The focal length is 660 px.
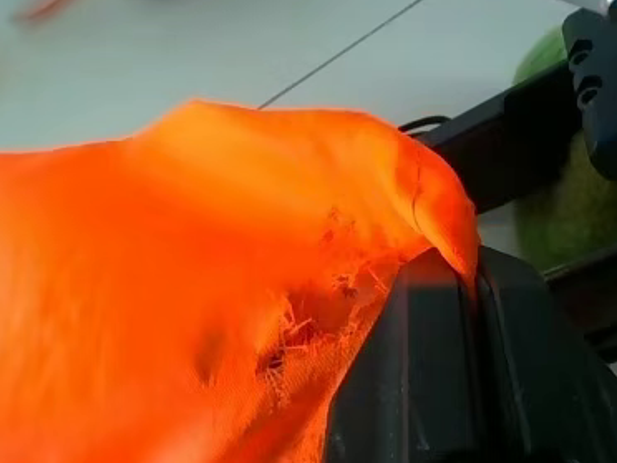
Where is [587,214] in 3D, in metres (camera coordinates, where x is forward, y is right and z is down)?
(0.131, 0.058, -0.003)

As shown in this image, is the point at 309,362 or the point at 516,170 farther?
the point at 516,170

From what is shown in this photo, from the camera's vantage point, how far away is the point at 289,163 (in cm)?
11.7

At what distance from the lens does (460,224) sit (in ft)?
0.301

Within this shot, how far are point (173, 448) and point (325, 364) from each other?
0.028m

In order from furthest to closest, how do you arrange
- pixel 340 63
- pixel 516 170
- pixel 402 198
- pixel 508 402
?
pixel 340 63 → pixel 516 170 → pixel 402 198 → pixel 508 402

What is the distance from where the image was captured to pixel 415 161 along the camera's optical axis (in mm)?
100

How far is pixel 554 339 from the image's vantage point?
67 millimetres

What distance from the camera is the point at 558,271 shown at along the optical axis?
11.1 centimetres

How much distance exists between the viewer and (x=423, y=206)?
0.310ft

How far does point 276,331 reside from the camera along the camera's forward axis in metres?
0.107

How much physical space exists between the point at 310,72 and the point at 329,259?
0.187 m

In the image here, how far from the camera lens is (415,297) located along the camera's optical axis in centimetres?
7.5

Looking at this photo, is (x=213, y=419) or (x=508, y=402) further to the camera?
(x=213, y=419)

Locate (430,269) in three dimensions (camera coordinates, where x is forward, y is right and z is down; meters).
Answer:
(0.082, 0.015, 0.005)

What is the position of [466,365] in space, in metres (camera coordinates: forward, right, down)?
(0.066, 0.016, 0.014)

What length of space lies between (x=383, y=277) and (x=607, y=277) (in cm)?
4.1

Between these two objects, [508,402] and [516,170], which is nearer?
[508,402]

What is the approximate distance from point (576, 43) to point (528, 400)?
0.084m

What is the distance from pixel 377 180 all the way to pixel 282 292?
24mm

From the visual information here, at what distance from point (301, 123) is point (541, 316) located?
0.064 meters

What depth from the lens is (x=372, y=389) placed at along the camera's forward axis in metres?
0.066

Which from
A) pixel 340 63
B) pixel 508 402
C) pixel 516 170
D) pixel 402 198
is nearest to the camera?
pixel 508 402
